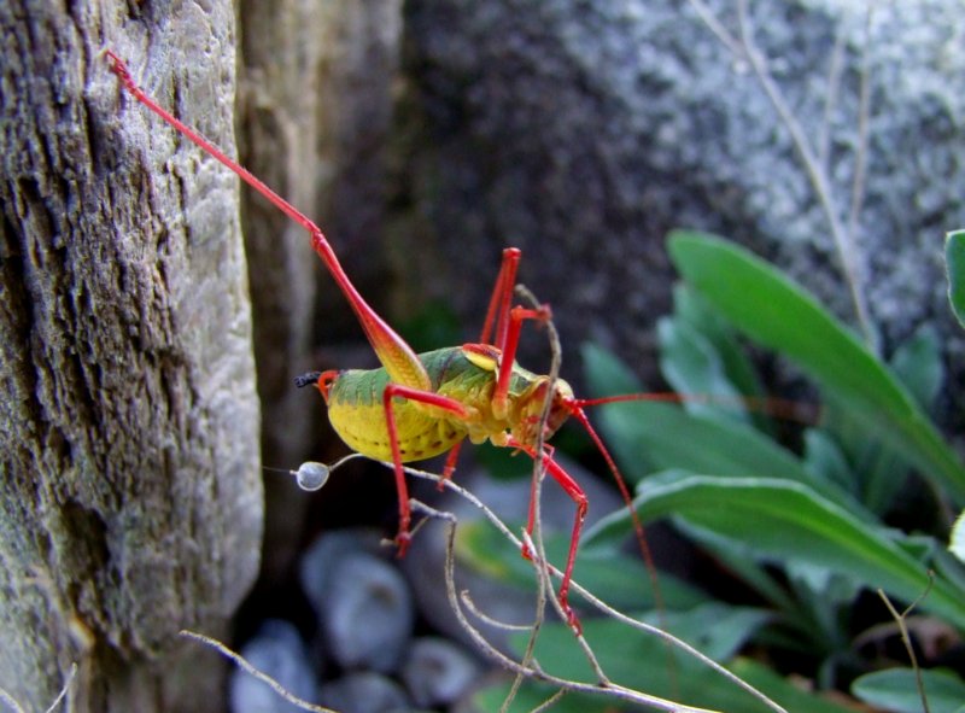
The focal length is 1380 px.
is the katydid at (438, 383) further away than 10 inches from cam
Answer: No.
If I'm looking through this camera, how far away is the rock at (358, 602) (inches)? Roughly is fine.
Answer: 7 inches.
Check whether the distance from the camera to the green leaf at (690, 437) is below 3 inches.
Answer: No.
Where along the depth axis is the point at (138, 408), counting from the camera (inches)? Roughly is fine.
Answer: 4 inches.
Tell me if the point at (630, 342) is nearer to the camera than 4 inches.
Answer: No.
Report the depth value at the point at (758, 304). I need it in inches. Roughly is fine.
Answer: 6 inches.
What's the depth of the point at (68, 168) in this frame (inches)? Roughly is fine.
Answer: 4 inches.
